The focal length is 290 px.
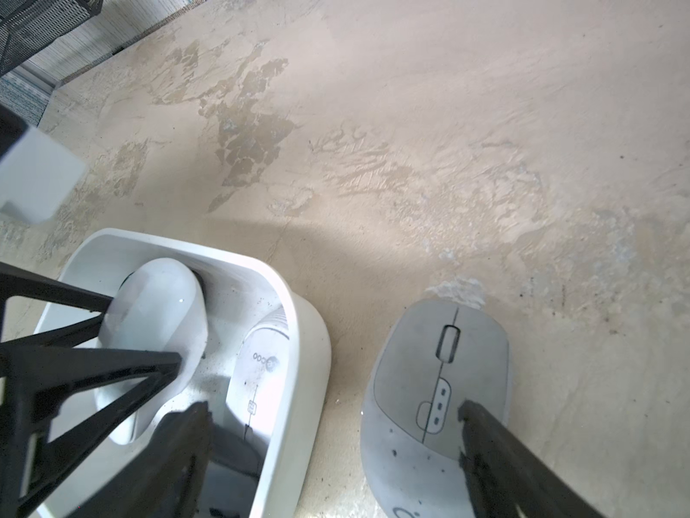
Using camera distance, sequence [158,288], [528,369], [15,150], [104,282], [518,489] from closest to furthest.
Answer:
[518,489] < [15,150] < [528,369] < [158,288] < [104,282]

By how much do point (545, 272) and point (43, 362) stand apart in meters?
0.24

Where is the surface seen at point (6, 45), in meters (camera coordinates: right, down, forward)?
(-0.532, -0.313, 0.432)

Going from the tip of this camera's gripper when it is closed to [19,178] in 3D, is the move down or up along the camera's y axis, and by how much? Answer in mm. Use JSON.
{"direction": "up", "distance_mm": 77}

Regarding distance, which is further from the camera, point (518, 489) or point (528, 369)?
point (528, 369)

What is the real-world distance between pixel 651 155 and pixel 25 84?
3.364 ft

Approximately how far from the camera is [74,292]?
177 millimetres

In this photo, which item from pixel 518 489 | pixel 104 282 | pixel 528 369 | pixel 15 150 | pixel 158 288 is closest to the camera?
pixel 518 489

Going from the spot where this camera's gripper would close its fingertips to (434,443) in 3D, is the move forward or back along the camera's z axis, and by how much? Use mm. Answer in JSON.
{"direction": "forward", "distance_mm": 33}

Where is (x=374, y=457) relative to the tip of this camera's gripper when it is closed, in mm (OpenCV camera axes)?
(17, 38, 44)

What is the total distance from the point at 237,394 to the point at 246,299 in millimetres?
75

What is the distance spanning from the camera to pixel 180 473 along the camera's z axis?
0.08 m

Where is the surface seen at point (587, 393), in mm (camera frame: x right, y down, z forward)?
(117, 60, 145)

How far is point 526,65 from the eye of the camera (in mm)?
205

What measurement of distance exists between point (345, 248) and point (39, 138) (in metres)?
0.17

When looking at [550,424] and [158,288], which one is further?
[158,288]

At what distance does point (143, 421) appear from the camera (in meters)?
0.17

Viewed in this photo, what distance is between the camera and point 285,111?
0.29m

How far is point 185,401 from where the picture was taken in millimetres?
233

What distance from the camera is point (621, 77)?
0.589 ft

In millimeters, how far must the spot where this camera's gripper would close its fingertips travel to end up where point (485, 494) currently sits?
46

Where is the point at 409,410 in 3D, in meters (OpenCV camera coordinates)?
(0.029, 0.065, 0.135)

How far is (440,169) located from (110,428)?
23.7 centimetres

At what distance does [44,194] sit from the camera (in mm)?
107

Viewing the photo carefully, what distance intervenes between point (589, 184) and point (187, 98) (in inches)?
17.06

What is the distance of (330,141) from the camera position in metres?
0.26

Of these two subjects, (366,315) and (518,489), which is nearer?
(518,489)
